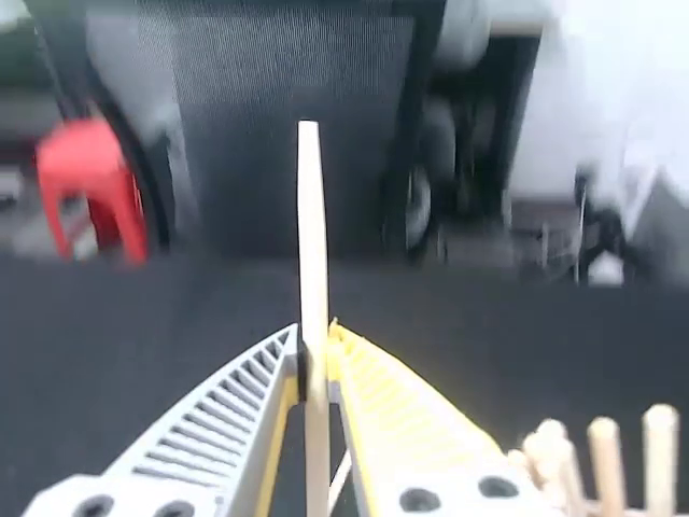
Comparing pixel (333, 161) with pixel (200, 345), the nearer to the camera is pixel (200, 345).
Along the camera's viewing axis, pixel (337, 263) is 46.3 centimetres out.
Along the camera's viewing axis, pixel (598, 99) is 132.7 centimetres out.
From the viewpoint of this photo, pixel (589, 51) is 127.0 centimetres away.
Measured from the camera, pixel (179, 275) is 45.4 centimetres away.
The distance separating pixel (200, 345) and pixel (156, 274) is roughly 10.4 centimetres.
